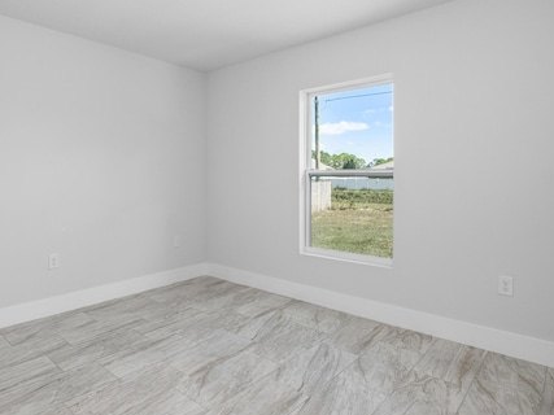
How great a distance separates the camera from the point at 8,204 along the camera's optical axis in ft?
9.18

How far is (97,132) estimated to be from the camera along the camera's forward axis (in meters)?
3.34

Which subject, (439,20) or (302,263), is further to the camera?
(302,263)

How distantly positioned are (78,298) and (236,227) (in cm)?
169

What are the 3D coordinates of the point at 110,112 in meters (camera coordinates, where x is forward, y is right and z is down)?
(3.43, -1.57, -0.90)

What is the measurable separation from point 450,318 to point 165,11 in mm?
3071

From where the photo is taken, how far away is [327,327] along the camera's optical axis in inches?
120

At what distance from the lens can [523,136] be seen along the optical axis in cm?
253

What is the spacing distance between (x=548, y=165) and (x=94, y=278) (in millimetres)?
3581

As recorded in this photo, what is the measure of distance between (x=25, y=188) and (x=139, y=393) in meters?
1.91

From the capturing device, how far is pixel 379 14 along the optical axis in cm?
290

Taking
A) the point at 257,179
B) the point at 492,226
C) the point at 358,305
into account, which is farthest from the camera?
the point at 257,179

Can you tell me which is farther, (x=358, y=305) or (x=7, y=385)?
(x=358, y=305)

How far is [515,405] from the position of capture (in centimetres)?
210

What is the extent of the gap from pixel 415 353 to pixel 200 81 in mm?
3463

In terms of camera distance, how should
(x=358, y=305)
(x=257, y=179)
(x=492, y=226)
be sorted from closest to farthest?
(x=492, y=226) < (x=358, y=305) < (x=257, y=179)

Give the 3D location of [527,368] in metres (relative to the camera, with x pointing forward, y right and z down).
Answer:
(2.48, 1.51, 0.98)

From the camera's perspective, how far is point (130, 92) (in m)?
3.59

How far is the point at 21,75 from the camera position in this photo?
2.81m

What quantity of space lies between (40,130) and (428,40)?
3.10 m

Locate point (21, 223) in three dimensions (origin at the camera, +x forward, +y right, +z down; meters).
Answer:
(2.88, -2.04, 0.13)

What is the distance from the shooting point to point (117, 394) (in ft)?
6.68
